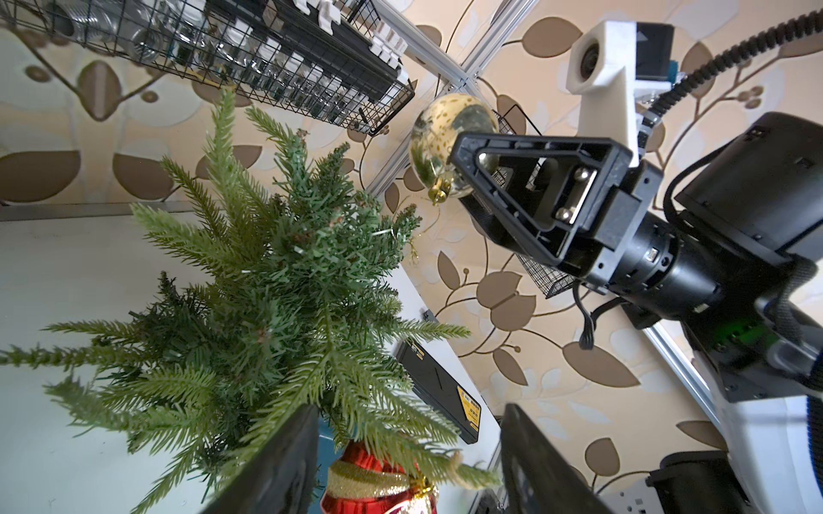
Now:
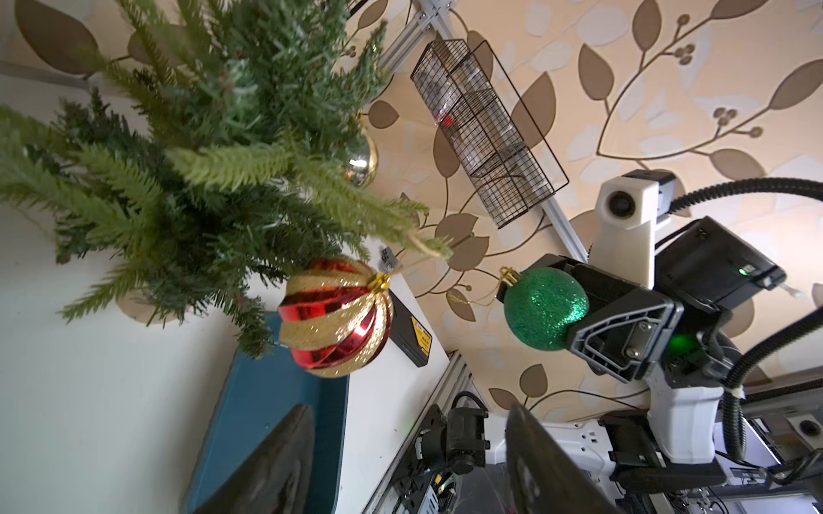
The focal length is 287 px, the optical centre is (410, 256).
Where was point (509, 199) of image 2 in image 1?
hidden
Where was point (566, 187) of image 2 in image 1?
hidden
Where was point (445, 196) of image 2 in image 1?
[485, 254]
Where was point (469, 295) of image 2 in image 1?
[518, 357]
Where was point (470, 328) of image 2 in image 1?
[522, 392]
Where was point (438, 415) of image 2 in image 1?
[493, 504]
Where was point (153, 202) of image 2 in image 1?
[208, 385]
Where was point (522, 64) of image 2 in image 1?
[557, 122]
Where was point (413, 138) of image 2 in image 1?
[448, 201]
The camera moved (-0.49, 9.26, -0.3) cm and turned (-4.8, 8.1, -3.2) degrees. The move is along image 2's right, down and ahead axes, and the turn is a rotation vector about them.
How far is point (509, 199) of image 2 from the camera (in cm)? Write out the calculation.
Match in image 1: hidden, so can't triangulate
Depth ≈ 64.6 cm
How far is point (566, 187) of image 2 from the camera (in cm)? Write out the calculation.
Match in image 1: hidden, so can't triangulate
Depth ≈ 64.6 cm
